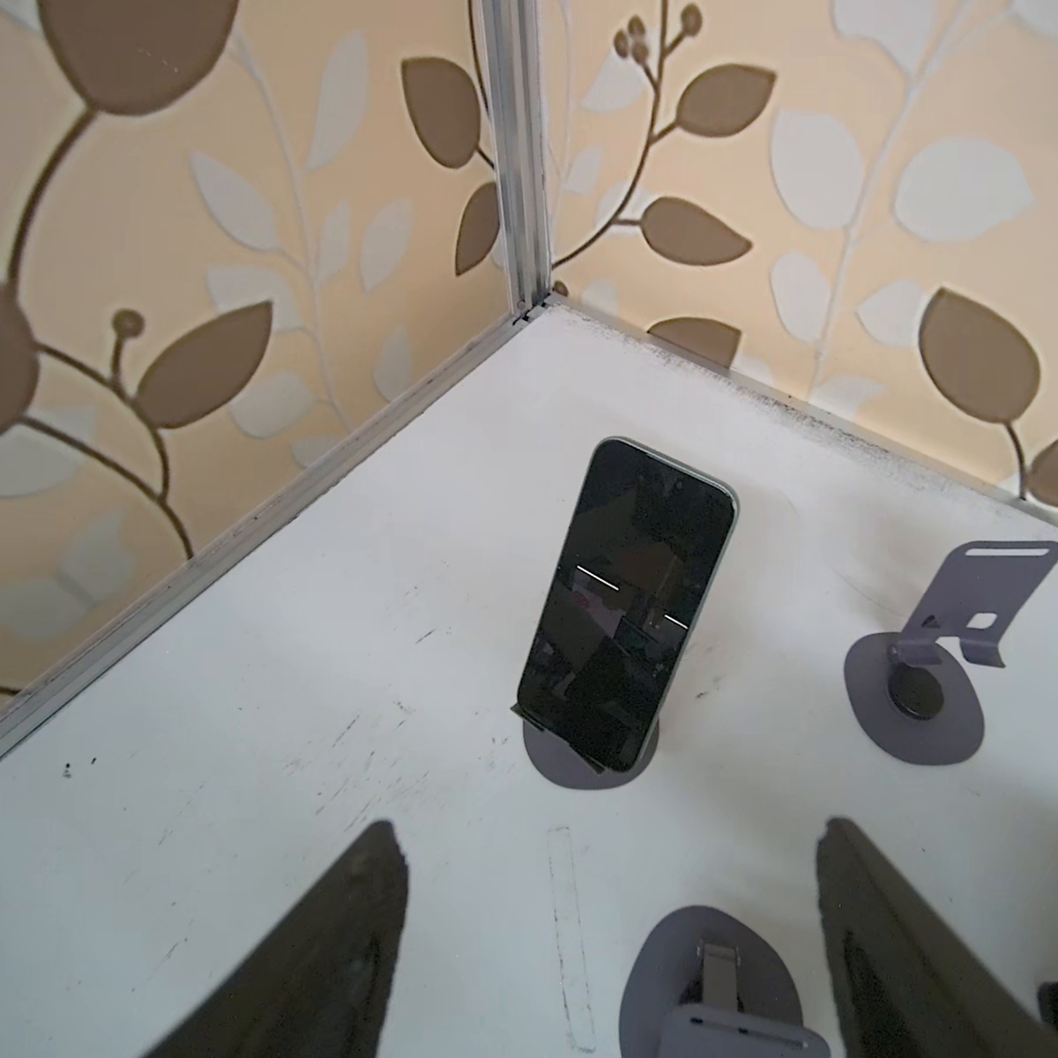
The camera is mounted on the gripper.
> how long the phone at (654, 516) is? No need to be exact. Don't use digits.
fourteen centimetres
> What width must the gripper clear to close on the phone at (654, 516)? No need to be exact. Don't use digits.
seven centimetres
> The round-based stand at (912, 703) from the phone at (654, 516), distance? No need to be exact. Don't use digits.
twenty-three centimetres
> What is the depth value of the phone at (654, 516)? No need to be exact. Don't use digits.
twenty-seven centimetres
